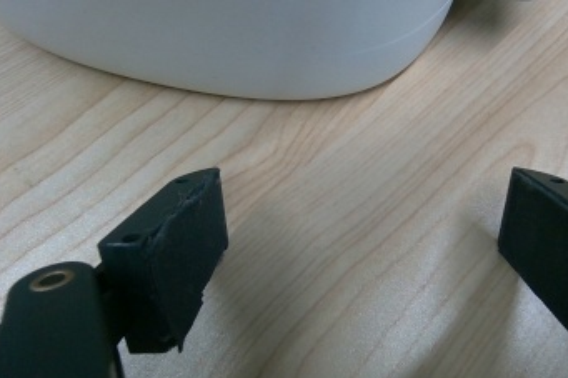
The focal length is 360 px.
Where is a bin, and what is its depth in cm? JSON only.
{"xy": [237, 50], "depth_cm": 10.3}
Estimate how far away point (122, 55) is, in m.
0.11
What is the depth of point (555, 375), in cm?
8.9
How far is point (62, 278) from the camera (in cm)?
6.1
